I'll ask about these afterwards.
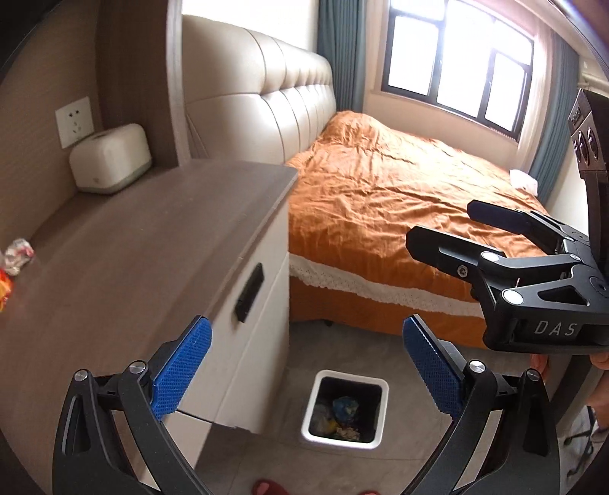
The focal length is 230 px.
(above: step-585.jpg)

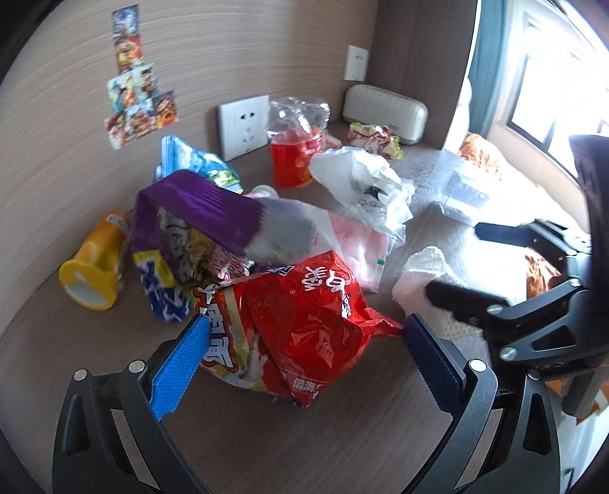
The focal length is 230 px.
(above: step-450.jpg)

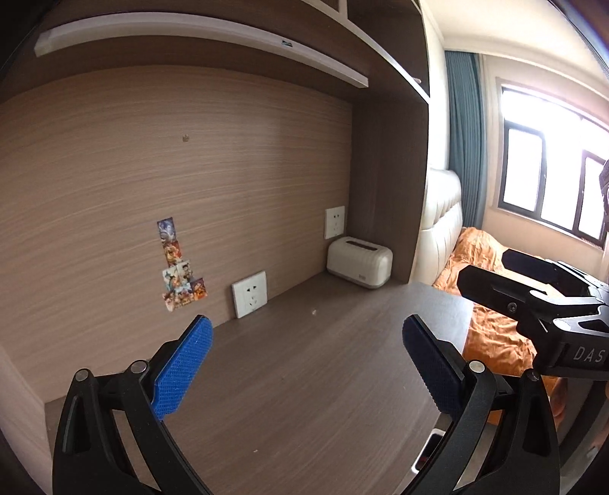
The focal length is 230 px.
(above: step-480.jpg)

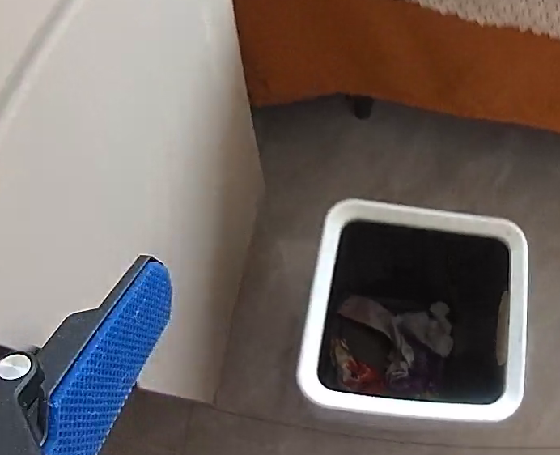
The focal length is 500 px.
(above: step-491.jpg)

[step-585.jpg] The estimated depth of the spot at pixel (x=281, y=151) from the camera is 29.7 in.
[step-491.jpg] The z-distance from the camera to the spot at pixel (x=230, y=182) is 21.7 in.
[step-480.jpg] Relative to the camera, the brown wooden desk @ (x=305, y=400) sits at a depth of 12.1 in.
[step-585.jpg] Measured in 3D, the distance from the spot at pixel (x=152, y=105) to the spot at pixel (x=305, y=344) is 37.9 in.
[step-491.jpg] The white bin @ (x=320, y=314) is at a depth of 18.1 in.
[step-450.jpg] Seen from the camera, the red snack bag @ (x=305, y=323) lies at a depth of 4.0 in.
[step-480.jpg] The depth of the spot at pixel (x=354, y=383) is 13.2 in.
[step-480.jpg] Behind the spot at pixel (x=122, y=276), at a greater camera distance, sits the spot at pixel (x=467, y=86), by 46.9 in.
